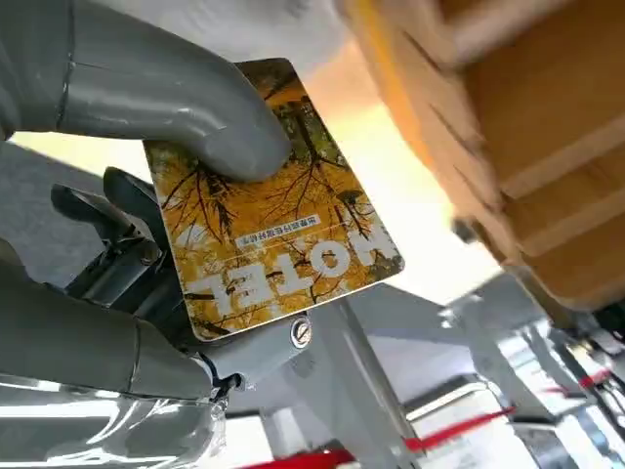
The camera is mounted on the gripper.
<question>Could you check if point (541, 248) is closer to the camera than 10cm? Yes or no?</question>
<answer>no</answer>
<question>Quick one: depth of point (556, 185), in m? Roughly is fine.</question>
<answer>The depth is 0.14m.</answer>
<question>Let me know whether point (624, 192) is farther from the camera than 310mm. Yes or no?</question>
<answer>no</answer>
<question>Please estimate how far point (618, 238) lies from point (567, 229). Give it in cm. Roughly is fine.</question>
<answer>It's about 3cm.</answer>
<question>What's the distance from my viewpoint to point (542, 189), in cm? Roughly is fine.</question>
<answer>Its depth is about 15cm.</answer>
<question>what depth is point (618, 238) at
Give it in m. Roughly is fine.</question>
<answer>It's roughly 0.16m from the lens.</answer>
